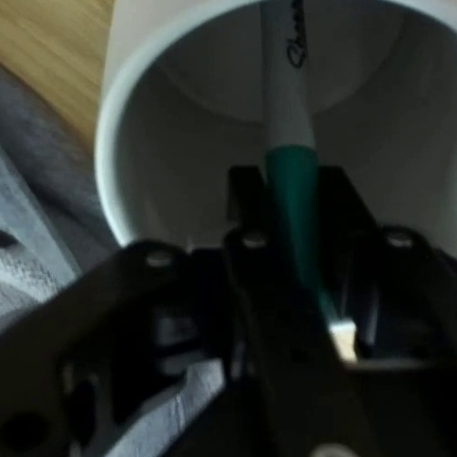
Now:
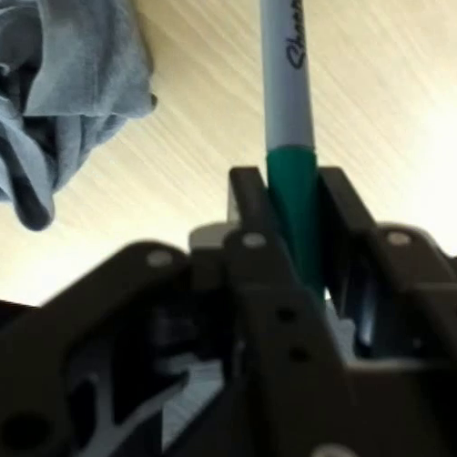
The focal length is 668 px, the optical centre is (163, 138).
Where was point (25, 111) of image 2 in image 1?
out of view
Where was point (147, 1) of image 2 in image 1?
hidden
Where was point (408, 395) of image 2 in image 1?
on the gripper
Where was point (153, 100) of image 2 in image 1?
hidden
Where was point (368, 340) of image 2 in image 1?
on the gripper
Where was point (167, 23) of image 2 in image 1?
hidden
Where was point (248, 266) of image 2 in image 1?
on the gripper
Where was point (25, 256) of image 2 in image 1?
out of view
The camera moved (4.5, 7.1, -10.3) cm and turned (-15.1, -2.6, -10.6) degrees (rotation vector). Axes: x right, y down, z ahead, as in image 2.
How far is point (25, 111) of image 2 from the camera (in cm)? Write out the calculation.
Same point in image 1: out of view, so can't triangulate
Depth by eye ≈ 37.5 cm
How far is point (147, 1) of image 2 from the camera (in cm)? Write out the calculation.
Same point in image 1: hidden, so can't triangulate
Depth by eye ≈ 39.2 cm
